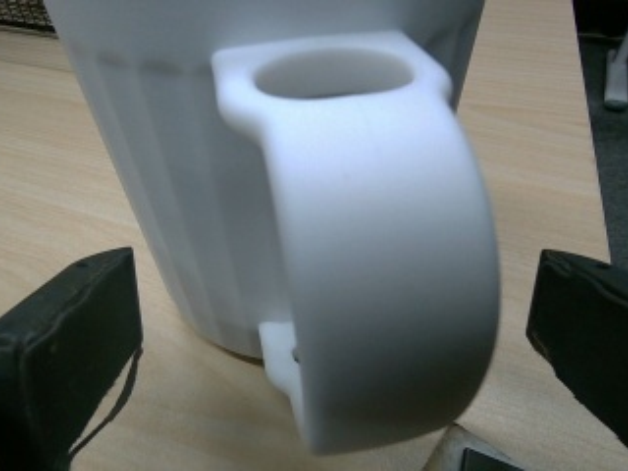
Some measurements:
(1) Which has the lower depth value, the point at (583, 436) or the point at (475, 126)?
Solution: the point at (583, 436)
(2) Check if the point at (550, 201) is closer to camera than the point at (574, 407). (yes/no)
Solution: no
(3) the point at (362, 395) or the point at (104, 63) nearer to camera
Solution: the point at (362, 395)
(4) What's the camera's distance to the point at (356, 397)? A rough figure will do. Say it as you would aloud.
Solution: two inches
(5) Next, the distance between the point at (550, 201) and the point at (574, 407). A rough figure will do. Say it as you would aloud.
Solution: three inches
